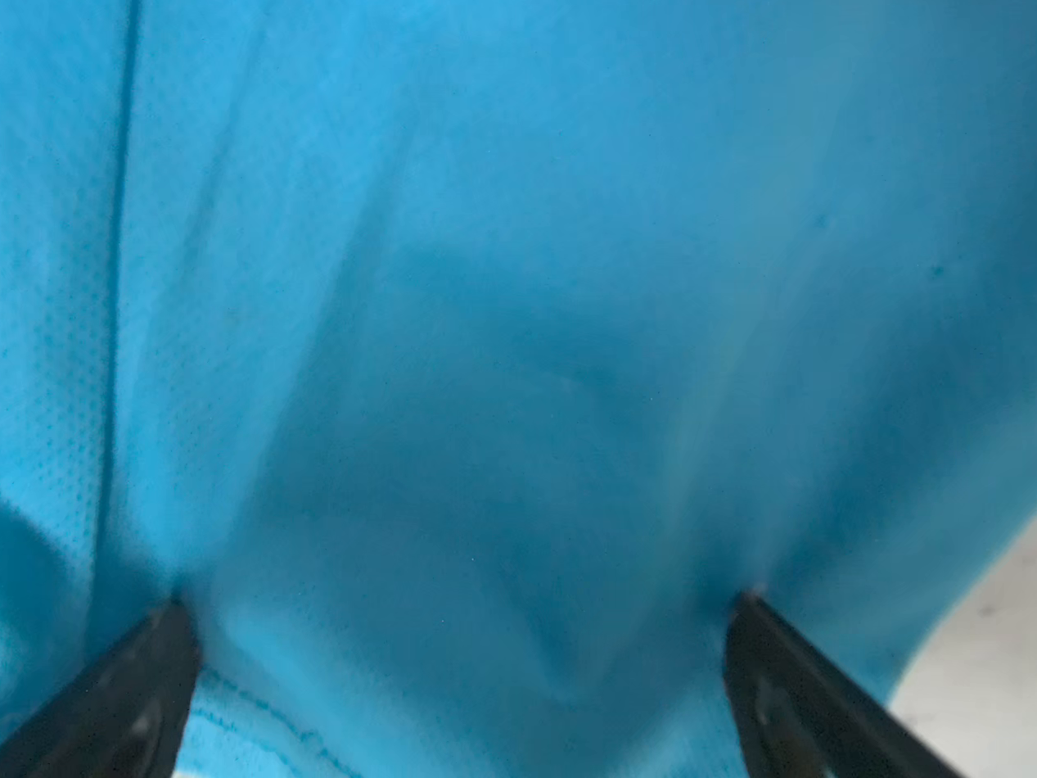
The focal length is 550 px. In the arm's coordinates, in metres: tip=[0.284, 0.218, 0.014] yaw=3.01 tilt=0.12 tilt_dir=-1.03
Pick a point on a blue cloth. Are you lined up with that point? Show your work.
Blue cloth: pixel (536, 136)
Spot straight below the gripper: (450, 629)
Gap right in the image ≈ 0.011 m
Gap up in the image ≈ 0.075 m
Image right, in the arm's axes = (cos(yaw), sin(yaw)) = (cos(3.01), sin(3.01)) = (-0.991, 0.131)
Image up, in the arm's axes = (-sin(yaw), cos(yaw)) = (-0.131, -0.991)
Move = gap right × image right + gap up × image up = 0.011 × (-0.991, 0.131) + 0.075 × (-0.131, -0.991) = (-0.021, -0.073) m
New position = tip + move = (0.284, 0.218) + (-0.021, -0.073) = (0.263, 0.145) m
Distance to move = √((-0.021)² + (-0.073)²) = 0.076 m
Lined up (within 0.02 m)? 0.076 ≥ 0.02, so no
